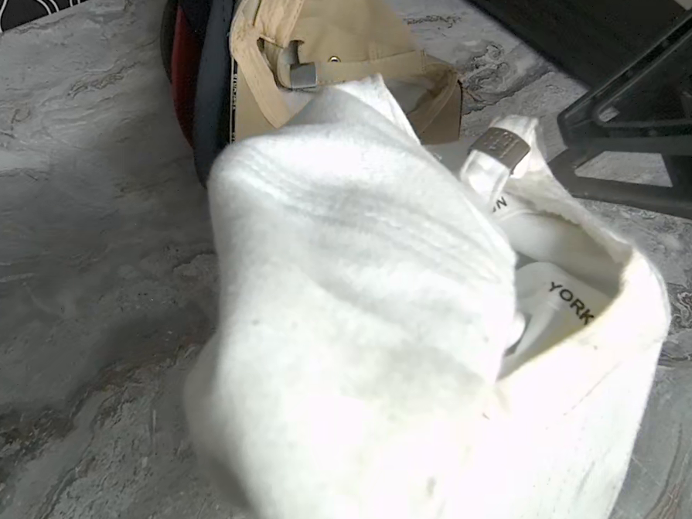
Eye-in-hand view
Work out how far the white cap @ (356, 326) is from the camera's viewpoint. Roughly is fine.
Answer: 10 centimeters.
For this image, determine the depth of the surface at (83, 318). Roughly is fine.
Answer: 36 centimeters.
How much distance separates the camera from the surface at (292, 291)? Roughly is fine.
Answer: 10 centimeters.
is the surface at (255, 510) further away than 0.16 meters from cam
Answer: No.
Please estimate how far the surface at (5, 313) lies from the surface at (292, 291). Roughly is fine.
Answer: 34 centimeters.
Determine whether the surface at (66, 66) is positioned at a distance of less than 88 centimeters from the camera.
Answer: Yes.
